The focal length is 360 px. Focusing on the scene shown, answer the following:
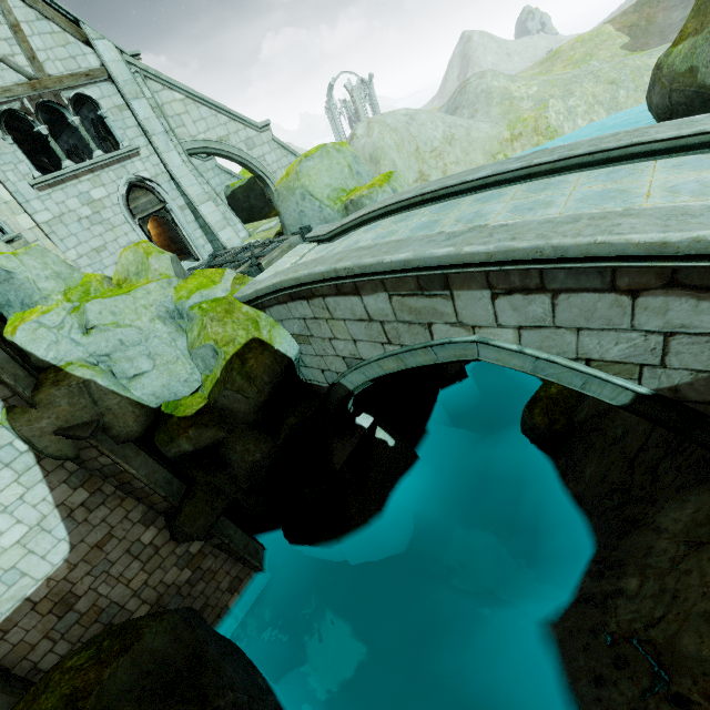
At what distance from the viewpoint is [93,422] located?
25.7ft

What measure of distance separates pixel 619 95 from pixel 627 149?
156 ft

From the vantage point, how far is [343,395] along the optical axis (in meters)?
8.52

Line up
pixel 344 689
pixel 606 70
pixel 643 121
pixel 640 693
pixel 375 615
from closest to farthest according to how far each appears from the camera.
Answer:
1. pixel 640 693
2. pixel 344 689
3. pixel 375 615
4. pixel 643 121
5. pixel 606 70

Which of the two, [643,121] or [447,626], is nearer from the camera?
[447,626]

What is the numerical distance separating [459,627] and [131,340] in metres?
11.3

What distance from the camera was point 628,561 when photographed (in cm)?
717

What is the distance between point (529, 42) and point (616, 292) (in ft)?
350

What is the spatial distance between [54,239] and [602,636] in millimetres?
16681

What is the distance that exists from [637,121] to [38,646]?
55312mm

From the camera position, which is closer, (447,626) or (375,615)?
(447,626)

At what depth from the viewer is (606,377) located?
435 centimetres

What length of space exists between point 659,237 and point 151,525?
37.1 ft

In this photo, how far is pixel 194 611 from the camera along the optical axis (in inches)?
331

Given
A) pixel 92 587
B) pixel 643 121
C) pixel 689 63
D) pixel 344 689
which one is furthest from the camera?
pixel 643 121

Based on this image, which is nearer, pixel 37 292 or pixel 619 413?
pixel 37 292

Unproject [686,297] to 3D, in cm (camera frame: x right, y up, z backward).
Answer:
(319, 55, -342)

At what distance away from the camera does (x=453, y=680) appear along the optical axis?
9164 mm

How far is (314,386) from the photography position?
29.9 feet

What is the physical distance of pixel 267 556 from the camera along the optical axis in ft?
38.7

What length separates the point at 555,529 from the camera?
1017cm

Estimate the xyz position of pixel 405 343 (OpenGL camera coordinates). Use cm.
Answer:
(87, 20, -610)

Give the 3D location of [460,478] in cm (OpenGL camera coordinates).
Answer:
(386, -451, -1294)
